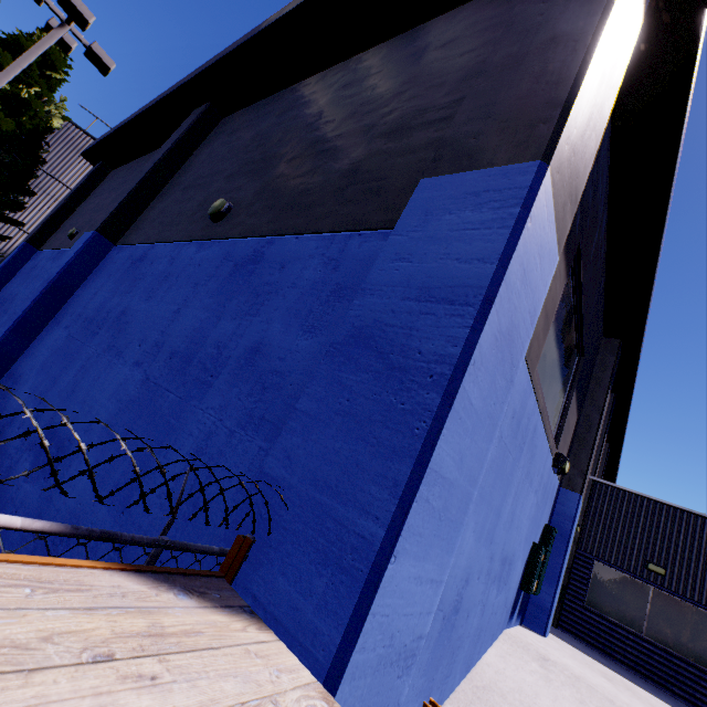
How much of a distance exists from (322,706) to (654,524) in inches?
595

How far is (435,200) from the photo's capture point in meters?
2.66

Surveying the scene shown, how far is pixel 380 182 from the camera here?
417 cm

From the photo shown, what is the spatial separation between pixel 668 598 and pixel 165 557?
14715 mm

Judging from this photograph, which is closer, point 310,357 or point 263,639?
point 263,639

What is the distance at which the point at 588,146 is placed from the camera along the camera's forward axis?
10.1 feet

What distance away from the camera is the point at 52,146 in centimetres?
1816

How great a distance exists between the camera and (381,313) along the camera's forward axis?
2332 millimetres

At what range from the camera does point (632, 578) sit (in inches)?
444

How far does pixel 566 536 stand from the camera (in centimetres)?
918

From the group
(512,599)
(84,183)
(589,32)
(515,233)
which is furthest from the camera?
(84,183)

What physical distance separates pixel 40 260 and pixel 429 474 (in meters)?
17.8

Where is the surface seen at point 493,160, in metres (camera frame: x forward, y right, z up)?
(2.57, 1.02, 1.40)

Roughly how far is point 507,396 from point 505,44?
3.36m

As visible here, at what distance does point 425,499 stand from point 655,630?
1435cm

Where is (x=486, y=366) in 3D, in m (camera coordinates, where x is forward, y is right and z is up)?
(2.09, 0.79, -0.08)

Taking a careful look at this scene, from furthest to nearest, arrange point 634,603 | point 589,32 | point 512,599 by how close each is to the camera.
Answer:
point 634,603, point 512,599, point 589,32

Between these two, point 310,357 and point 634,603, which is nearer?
point 310,357

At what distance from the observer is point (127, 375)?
15.9ft

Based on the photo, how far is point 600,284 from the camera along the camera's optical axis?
8.77m

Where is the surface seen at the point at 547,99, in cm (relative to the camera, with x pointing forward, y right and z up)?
(262, 144, 188)

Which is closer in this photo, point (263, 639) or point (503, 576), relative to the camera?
point (263, 639)

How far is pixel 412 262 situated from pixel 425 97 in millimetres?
3643
